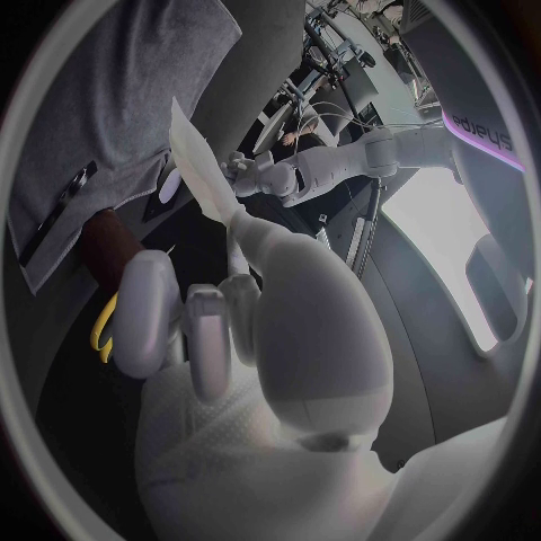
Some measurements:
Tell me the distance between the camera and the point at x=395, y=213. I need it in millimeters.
1469
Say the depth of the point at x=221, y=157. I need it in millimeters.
501
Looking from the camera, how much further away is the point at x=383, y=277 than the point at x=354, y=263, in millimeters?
771
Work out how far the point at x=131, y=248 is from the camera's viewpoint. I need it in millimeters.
156
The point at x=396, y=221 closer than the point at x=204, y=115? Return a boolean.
false
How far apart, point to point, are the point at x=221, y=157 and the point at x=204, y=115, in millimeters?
269
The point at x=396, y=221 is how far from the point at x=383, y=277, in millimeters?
607
